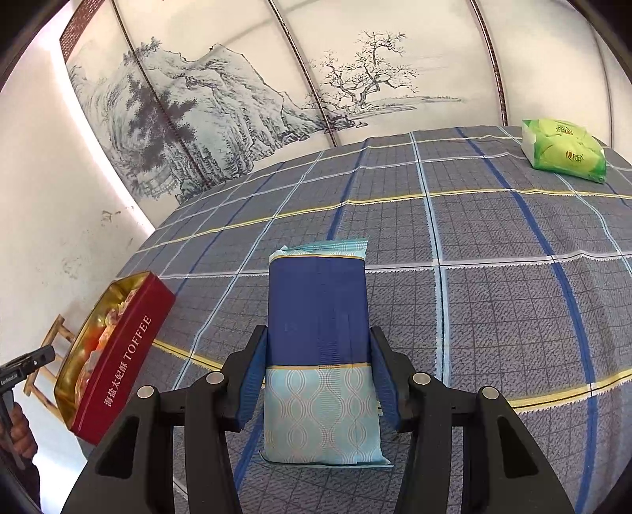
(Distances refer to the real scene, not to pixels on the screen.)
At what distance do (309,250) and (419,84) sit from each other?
596 mm

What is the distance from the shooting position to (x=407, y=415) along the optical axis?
0.206 feet

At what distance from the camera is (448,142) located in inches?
13.59

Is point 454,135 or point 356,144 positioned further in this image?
point 356,144

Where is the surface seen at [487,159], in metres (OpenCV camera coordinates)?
(0.247, -0.157, 0.263)

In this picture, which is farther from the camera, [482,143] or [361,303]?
[482,143]

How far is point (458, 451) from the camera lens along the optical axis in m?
0.084

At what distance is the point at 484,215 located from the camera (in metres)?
0.190

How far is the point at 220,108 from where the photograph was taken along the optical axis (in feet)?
1.963

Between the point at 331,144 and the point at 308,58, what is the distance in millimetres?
270

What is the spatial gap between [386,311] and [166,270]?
1.220 ft

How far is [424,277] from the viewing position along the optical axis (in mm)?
171

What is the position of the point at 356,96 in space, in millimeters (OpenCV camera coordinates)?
(104, -449, 519)

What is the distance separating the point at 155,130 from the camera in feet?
2.151

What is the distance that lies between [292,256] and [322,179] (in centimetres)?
28.8

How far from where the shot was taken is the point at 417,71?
41.3 cm

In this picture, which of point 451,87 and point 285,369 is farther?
point 451,87

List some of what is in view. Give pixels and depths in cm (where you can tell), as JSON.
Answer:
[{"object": "tin", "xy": [130, 356], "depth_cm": 20.2}, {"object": "green tissue pack", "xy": [565, 150]}, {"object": "table", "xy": [493, 296], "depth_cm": 13.4}]
